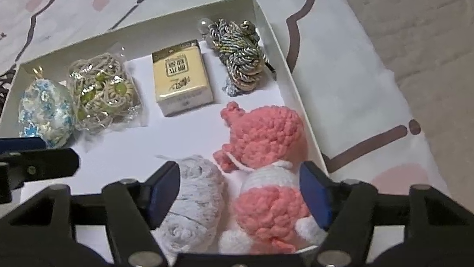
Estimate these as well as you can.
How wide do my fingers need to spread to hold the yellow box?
Roughly 5 cm.
